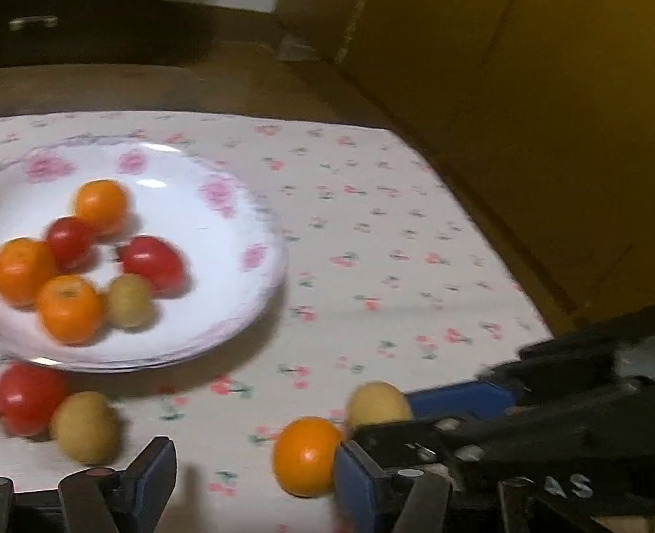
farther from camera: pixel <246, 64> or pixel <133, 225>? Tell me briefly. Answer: Pixel <246, 64> is further away.
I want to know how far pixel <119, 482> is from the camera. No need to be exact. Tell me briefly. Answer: Around 94 mm.
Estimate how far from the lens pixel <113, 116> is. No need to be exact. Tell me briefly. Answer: The camera is 362 mm from pixel <113, 116>.
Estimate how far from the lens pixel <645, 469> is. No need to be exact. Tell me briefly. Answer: 89 mm or so.
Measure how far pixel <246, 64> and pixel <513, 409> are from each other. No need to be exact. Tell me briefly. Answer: ~1341 mm
